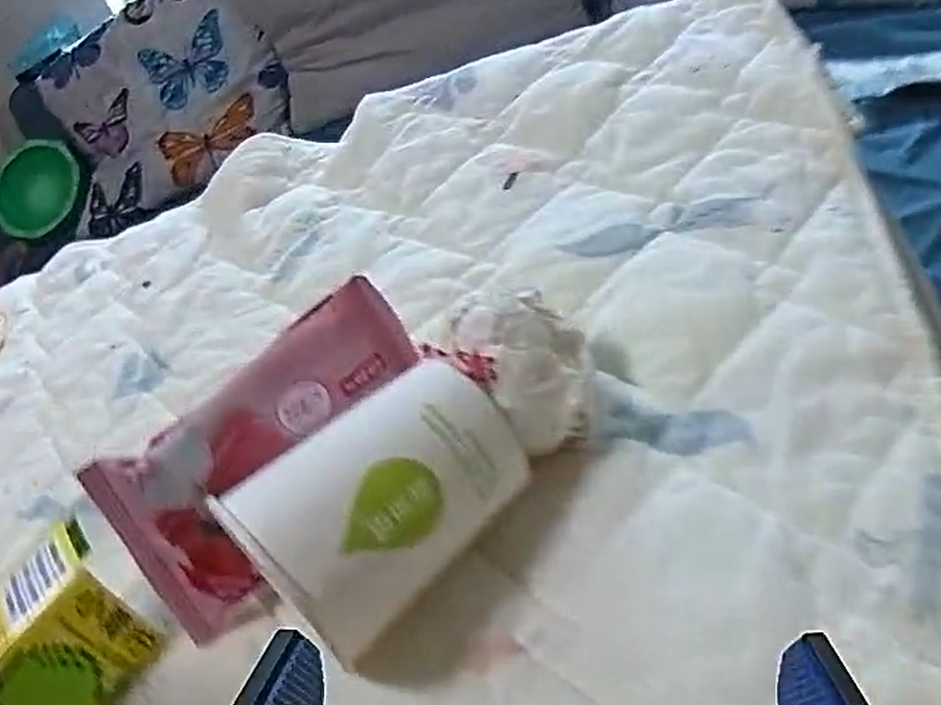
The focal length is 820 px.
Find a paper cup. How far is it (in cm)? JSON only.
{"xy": [355, 516], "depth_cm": 21.6}
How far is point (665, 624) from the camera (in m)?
0.23
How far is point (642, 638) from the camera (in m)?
0.23
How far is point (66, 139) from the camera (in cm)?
156.1
